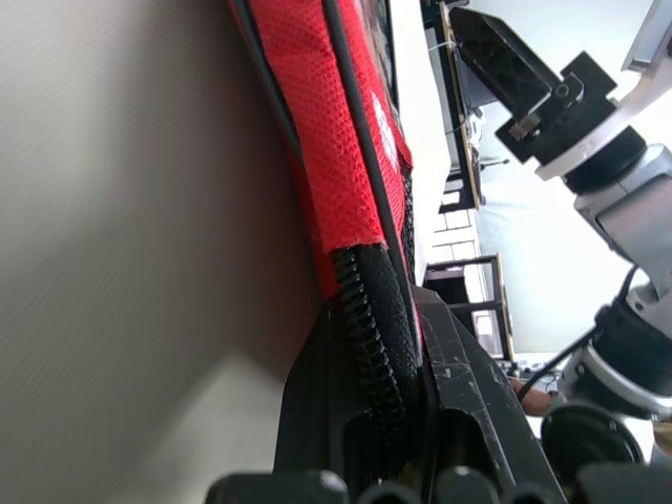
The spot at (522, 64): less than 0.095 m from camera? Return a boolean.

false

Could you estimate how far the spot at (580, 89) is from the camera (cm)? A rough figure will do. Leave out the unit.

21

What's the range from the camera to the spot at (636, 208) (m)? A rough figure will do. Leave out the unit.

0.22

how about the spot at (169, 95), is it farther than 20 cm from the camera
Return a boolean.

false

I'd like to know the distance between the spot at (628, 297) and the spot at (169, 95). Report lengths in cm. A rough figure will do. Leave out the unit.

28

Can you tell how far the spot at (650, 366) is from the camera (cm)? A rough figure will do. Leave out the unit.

25

